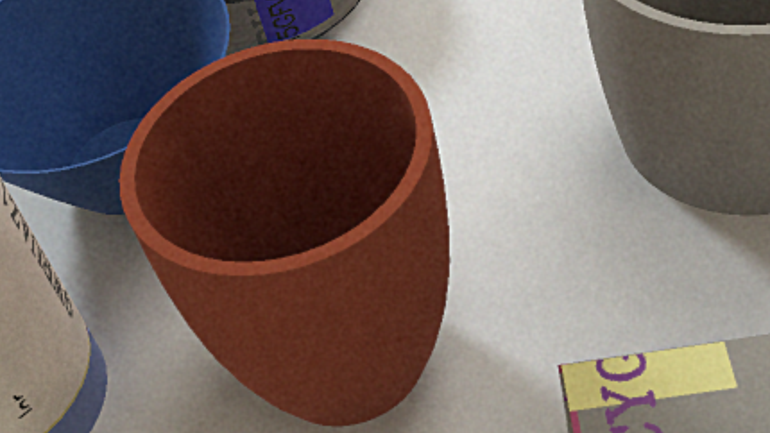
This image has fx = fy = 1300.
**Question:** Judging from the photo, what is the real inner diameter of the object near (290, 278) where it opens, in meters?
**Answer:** 0.069 m

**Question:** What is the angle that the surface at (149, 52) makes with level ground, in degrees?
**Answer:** 60 degrees

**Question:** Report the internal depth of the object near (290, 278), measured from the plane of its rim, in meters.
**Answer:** 0.080 m

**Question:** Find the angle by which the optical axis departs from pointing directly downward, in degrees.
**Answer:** 42 degrees

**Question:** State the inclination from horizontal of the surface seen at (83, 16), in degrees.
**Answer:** 63 degrees

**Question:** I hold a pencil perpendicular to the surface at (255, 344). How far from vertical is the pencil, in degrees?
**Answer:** 86 degrees

